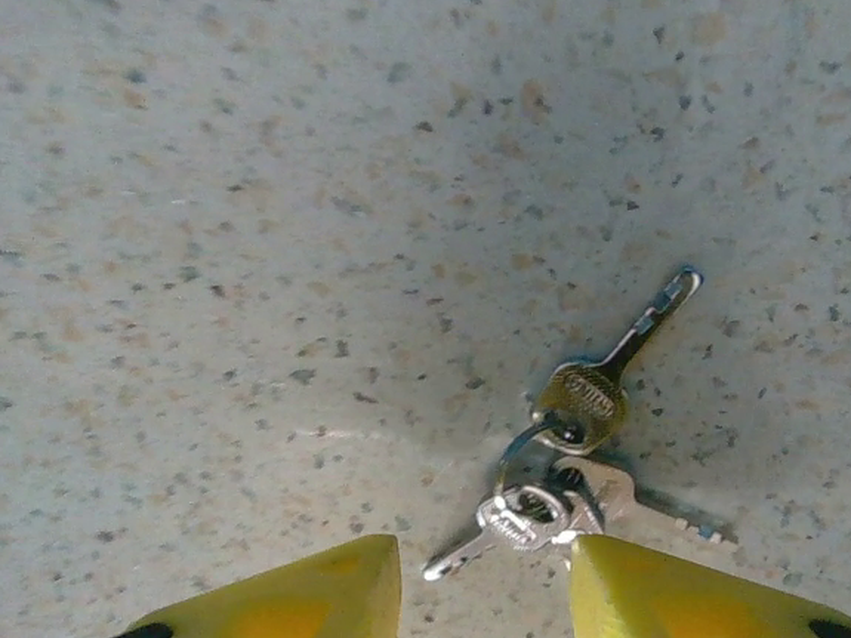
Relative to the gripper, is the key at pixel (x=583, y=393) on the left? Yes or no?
no
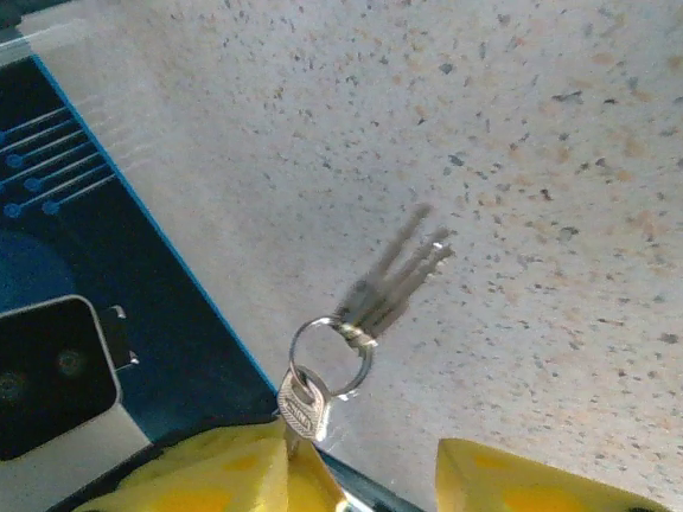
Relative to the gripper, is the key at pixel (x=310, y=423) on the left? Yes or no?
yes
